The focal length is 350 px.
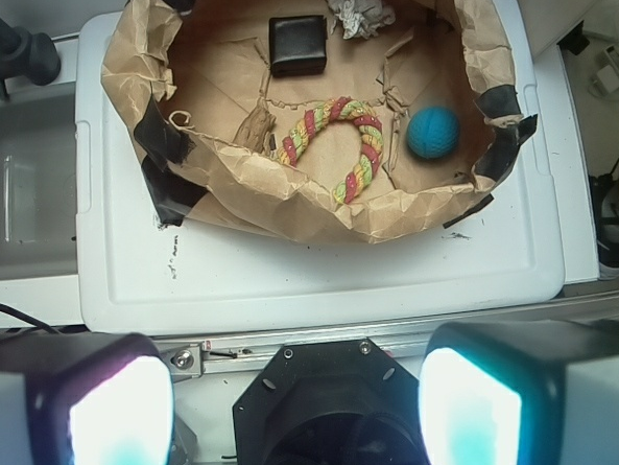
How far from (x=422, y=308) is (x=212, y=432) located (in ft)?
0.70

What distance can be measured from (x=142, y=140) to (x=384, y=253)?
21.6 cm

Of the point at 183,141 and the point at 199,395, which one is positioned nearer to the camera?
the point at 183,141

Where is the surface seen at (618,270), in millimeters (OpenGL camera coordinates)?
(300, -36, -322)

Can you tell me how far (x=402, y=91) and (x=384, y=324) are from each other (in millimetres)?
209

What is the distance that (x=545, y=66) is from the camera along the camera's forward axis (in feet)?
1.11

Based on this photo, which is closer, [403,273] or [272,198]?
[272,198]

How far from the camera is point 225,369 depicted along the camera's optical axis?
292mm

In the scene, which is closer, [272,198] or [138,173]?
[272,198]

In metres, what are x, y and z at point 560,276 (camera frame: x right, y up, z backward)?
(0.234, -0.041, -0.320)

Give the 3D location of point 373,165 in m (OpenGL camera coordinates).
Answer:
(0.055, 0.057, -0.299)

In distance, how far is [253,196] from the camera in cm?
19.0

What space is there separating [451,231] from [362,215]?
0.538 feet

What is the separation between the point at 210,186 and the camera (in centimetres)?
20.1

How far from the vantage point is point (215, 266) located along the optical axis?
0.30m

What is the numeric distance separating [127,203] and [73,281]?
0.09 meters

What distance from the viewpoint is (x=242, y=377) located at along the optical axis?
294 mm

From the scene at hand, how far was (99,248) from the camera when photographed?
294 millimetres

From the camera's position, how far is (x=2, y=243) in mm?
306

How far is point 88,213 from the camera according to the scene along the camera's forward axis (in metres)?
0.30

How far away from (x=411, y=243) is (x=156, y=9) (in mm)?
271
